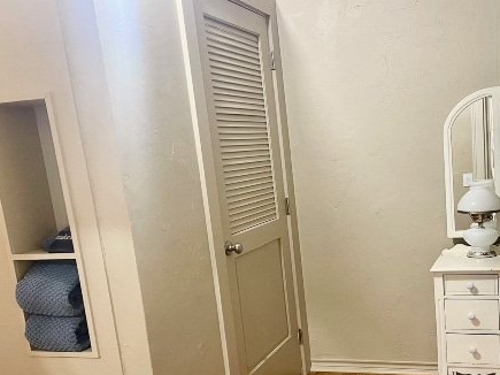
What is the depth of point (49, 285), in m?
2.033
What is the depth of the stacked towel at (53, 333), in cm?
207.6
